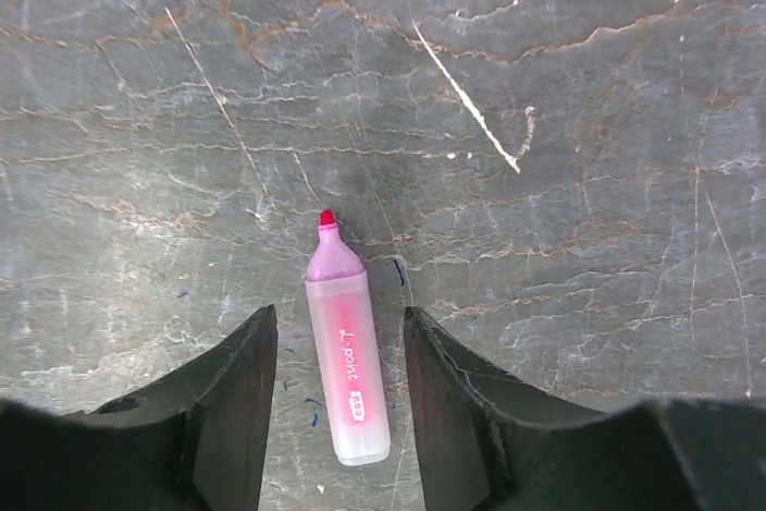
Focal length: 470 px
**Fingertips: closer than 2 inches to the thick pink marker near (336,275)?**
Yes

